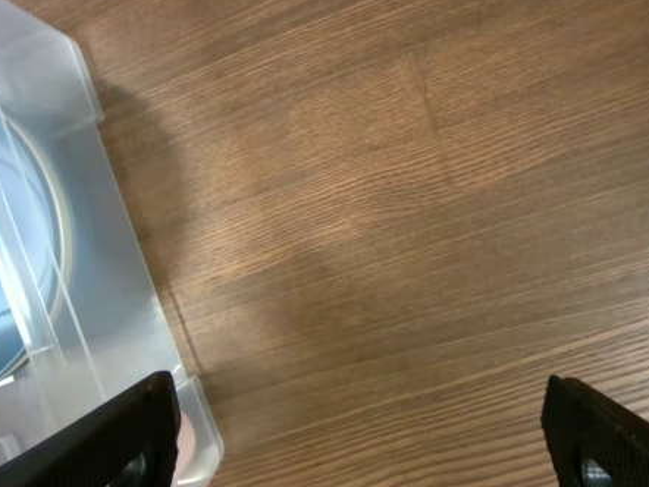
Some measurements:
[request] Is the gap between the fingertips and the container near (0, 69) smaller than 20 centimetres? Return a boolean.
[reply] False
